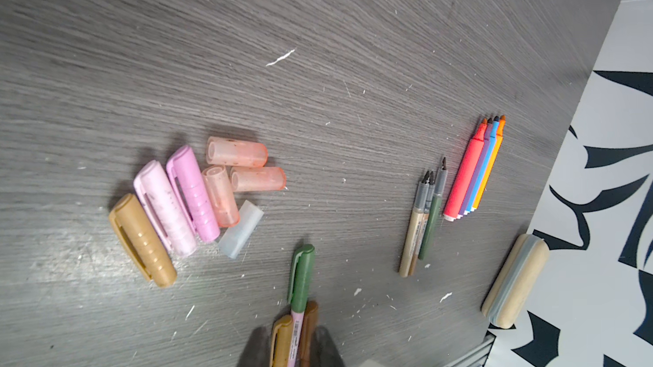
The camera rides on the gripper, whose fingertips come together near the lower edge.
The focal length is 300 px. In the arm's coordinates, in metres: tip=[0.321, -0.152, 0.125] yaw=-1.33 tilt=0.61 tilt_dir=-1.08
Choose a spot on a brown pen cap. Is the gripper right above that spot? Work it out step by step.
Brown pen cap: at (143, 247)
Going straight down, the gripper lands at: (186, 220)
Offset right in the picture ~ -0.025 m
Offset up in the picture ~ -0.008 m
Picture right, in the arm's axes = (cos(yaw), sin(yaw)) = (cos(-1.33), sin(-1.33)) = (0.238, -0.971)
Picture up, in the arm's axes = (-sin(yaw), cos(yaw)) = (0.971, 0.238)
Move = offset right * picture right + offset up * picture up = -0.025 * (0.238, -0.971) + (-0.008) * (0.971, 0.238) = (-0.014, 0.022) m
New position = tip + move = (0.321, -0.152) + (-0.014, 0.022) = (0.307, -0.130) m
Distance to move = sqrt((-0.014)**2 + 0.022**2) = 0.026 m
Lined up (within 0.02 m)? 0.026 >= 0.02, so no
